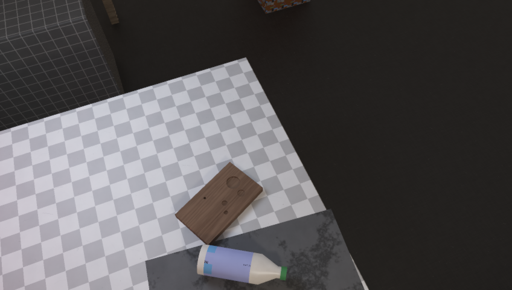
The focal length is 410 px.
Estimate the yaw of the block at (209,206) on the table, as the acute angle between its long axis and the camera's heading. 43°
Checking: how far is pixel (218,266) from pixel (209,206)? 17 cm
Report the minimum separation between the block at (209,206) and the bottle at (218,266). 1 cm
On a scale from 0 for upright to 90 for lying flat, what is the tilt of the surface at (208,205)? 90°
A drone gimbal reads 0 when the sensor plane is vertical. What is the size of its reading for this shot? 58°
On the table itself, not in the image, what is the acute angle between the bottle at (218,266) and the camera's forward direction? 78°
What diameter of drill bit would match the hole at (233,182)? 4 cm
